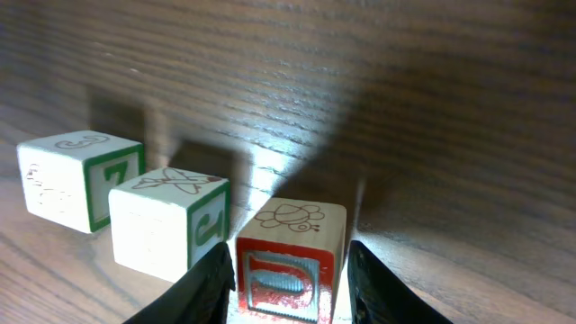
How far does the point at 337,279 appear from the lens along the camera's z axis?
9.4 cm

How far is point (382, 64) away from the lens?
0.089m

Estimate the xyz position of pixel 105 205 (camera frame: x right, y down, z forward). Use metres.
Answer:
(-0.069, 0.017, 0.111)

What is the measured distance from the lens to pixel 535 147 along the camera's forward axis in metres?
0.083

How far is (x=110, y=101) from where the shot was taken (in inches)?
4.84

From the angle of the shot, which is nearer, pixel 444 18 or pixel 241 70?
pixel 444 18

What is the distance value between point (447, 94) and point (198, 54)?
0.084 metres

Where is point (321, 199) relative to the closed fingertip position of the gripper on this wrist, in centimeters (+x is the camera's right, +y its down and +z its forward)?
(1.3, -2.1, 1.2)

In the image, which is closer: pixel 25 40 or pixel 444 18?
pixel 444 18

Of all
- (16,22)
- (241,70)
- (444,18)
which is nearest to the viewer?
(444,18)

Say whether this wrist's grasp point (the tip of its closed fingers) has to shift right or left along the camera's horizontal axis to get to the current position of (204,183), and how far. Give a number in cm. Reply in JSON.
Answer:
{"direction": "left", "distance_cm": 3.0}

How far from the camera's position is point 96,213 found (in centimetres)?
10.8

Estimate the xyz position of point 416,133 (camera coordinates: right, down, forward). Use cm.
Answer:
(4.1, -0.9, 9.1)

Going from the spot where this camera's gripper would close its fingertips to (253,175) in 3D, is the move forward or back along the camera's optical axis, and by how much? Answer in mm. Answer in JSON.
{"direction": "forward", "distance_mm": 17}

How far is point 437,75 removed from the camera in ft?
0.280

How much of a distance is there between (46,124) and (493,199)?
0.188 metres

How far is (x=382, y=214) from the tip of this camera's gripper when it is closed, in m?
0.038

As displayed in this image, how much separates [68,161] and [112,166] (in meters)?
0.014

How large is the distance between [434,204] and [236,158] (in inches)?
2.81

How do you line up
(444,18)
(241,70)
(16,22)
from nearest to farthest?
(444,18), (241,70), (16,22)

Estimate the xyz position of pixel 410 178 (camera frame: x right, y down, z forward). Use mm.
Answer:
(41, 6, 96)

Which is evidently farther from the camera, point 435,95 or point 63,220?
point 63,220

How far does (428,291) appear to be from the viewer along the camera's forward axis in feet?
0.341

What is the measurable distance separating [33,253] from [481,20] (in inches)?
9.44

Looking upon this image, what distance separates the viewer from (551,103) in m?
0.079

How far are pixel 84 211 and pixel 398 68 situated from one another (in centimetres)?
11.7

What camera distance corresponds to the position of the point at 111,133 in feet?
0.418
